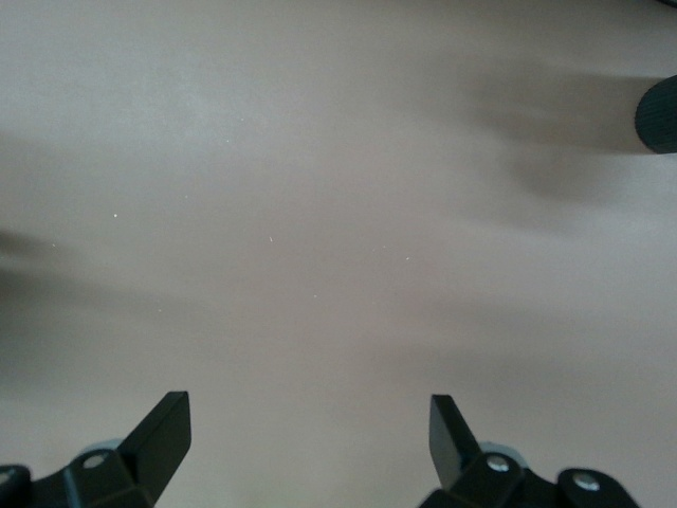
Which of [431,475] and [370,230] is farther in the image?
[431,475]

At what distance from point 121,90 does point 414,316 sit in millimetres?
498

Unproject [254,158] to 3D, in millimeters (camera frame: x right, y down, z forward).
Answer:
(-115, -130, 544)

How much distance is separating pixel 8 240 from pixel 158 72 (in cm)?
32.0

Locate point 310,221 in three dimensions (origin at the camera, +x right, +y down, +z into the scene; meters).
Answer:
(-0.042, -0.046, 0.558)

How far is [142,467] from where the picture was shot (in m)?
0.11

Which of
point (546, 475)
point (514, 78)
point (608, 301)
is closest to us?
point (514, 78)

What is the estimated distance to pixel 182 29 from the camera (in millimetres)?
518

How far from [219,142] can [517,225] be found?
0.41 meters

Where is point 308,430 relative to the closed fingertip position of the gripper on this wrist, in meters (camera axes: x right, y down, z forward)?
(-0.038, 0.202, 0.448)

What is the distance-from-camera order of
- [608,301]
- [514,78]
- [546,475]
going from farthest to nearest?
[546,475] → [608,301] → [514,78]

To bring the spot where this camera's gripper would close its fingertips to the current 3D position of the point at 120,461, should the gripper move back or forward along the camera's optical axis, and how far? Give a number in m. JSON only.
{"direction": "back", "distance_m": 0.053}

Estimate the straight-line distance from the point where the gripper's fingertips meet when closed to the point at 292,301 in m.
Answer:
0.42

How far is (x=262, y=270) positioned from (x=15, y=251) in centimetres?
35.4

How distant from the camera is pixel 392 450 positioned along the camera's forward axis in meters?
0.61

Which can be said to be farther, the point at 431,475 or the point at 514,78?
the point at 431,475

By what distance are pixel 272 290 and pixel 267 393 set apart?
157 millimetres

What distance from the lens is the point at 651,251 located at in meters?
0.55

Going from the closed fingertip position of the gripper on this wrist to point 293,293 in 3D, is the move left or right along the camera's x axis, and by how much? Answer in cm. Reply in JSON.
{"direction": "left", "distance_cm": 5.6}

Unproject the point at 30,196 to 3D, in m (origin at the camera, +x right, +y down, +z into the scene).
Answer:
(-0.430, -0.082, 0.560)

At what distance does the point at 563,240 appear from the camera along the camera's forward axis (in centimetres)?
55.4

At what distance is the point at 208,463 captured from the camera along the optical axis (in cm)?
62.6

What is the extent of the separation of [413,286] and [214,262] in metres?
0.28

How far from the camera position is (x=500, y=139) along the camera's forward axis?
0.53 m

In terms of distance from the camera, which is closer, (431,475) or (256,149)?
(256,149)

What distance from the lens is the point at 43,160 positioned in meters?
0.55

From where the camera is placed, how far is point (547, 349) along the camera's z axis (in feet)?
1.91
